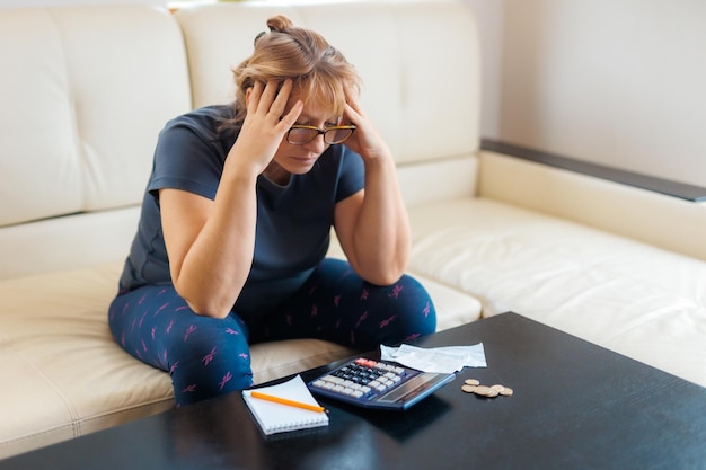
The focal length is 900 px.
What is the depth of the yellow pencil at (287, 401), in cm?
135.1
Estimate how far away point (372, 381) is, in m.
1.41
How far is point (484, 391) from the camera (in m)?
1.42
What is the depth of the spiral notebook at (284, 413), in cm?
133.0
